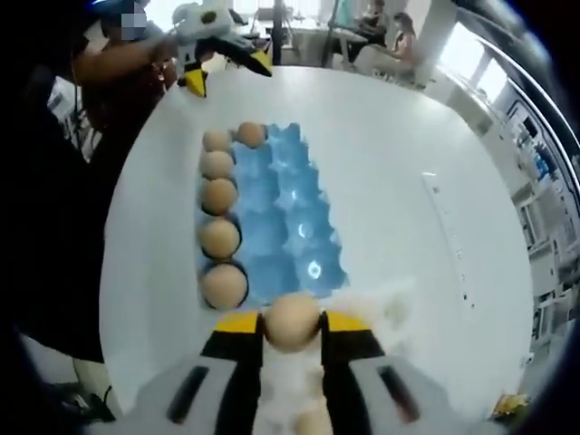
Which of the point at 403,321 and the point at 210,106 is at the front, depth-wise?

The point at 403,321.

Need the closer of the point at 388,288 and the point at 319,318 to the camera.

The point at 319,318.

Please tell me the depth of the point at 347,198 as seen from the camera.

18.6 cm.

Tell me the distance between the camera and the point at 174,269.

14.7 cm.

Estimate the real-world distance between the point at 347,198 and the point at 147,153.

24.8 cm.

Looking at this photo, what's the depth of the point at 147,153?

17.8 cm.

